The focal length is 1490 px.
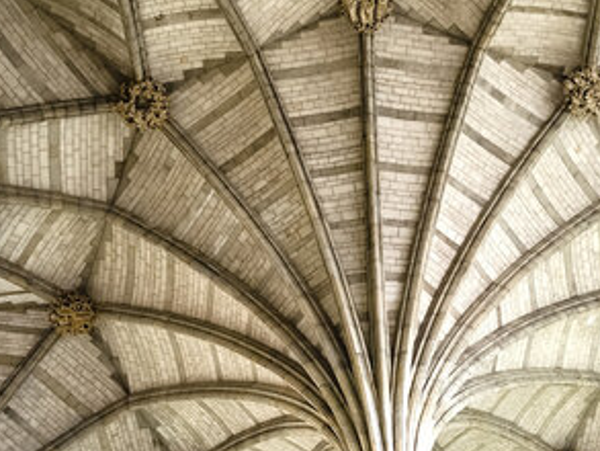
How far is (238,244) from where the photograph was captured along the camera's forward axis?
64.8 feet

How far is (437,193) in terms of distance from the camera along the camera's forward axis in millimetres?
19382

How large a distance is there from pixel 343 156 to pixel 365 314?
6.97 ft

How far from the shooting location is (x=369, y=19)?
18921 mm

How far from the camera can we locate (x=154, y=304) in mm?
20449

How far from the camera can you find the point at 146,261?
2017cm

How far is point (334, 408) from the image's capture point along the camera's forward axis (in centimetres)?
1843

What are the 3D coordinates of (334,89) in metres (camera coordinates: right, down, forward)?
(0.45, -1.77, 19.47)

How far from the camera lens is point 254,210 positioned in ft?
64.4

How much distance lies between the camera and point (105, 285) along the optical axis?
2051 cm

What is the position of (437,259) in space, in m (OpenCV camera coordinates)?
(1.79, 0.44, 19.44)

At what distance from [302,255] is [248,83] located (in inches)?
91.9

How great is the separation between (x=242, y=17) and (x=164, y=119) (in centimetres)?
170

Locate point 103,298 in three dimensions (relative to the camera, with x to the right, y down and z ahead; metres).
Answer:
(-2.69, 1.00, 20.57)

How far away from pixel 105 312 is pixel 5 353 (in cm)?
163

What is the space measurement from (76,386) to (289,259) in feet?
13.2

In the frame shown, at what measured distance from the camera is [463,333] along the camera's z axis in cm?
1922

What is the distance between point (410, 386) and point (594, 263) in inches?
140
